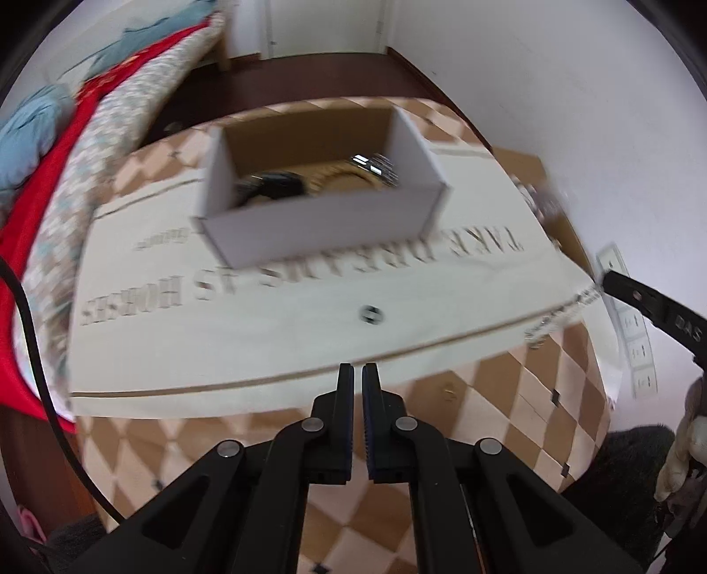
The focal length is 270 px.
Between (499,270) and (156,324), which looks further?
(499,270)

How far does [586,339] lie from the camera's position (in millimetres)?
222

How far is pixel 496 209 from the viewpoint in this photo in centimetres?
27.0

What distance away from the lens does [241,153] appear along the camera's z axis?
0.745 ft

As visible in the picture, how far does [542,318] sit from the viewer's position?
22.5 cm

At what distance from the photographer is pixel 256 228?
176 millimetres

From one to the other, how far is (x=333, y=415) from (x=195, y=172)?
1.042 ft

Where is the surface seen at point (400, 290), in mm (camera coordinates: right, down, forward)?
(37, -7, 221)

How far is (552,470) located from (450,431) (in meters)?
0.132

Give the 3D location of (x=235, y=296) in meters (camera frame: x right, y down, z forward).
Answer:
(-0.099, -0.003, 0.207)

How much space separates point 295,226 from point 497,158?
0.722m

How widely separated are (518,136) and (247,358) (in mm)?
1098

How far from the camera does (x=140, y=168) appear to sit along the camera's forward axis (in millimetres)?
259

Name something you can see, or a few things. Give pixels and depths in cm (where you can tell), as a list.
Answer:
- thin silvery chain (561, 318)
- cream printed cloth (274, 336): 19.8 cm
- brown-and-beige checkered table (482, 413): 18.8 cm

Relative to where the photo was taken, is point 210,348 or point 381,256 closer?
point 210,348

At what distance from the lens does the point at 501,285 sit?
0.765 ft

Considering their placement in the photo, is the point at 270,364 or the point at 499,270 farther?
the point at 499,270

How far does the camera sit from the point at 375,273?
0.225m
